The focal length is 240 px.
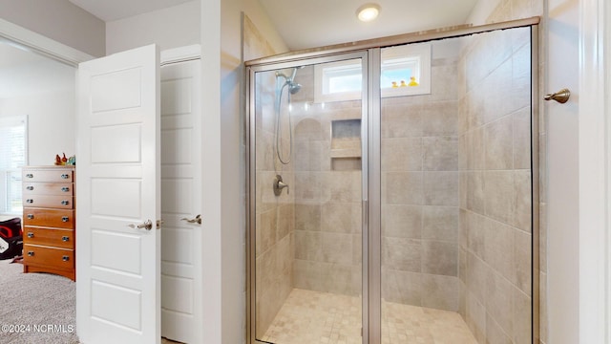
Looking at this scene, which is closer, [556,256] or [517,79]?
[556,256]

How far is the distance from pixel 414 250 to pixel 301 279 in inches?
39.4

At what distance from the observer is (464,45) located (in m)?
1.64

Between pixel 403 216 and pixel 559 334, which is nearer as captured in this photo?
pixel 559 334

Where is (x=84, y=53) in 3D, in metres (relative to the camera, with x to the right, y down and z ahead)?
(-1.72, -0.92, 1.86)

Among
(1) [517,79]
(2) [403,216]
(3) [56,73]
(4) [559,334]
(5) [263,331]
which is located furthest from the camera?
(3) [56,73]

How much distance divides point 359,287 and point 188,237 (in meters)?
1.24

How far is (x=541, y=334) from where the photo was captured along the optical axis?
3.72 feet

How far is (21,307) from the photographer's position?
7.00 ft

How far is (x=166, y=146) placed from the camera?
5.71ft

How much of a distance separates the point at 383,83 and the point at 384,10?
781 mm

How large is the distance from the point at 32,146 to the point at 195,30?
13.9 ft

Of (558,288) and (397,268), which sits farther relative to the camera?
(397,268)

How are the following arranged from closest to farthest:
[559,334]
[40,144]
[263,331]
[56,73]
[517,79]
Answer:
[559,334], [517,79], [263,331], [56,73], [40,144]

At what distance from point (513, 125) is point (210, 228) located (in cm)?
178

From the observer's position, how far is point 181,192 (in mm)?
1719

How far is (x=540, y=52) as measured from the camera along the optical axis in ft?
3.69

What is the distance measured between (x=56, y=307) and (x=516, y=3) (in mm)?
4075

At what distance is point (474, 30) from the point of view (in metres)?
1.24

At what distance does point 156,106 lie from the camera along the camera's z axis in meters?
1.47

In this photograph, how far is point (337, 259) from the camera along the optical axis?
78.9 inches

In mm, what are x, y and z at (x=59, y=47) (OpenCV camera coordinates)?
(-1736, -880, 1689)

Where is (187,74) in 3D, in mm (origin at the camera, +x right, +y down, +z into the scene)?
(-835, -693, 1693)
